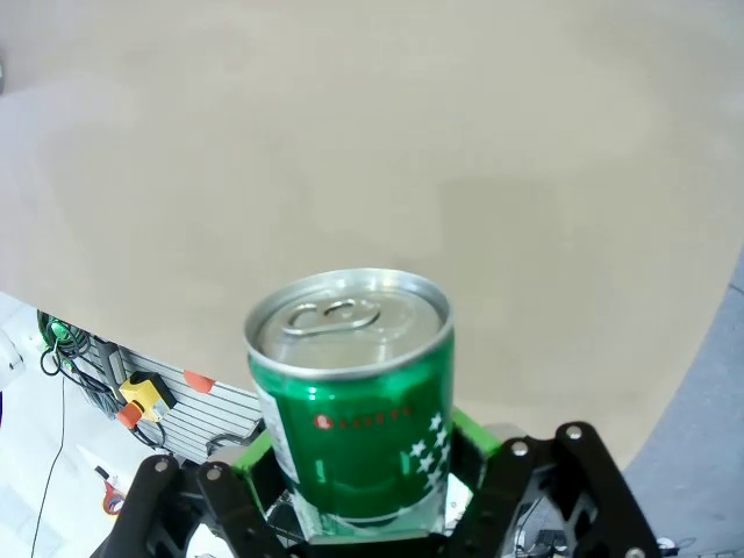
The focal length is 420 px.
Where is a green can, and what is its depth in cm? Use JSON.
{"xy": [352, 345], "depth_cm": 9.7}
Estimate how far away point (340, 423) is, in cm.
8.9
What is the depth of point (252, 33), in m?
0.168
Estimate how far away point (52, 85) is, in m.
0.225
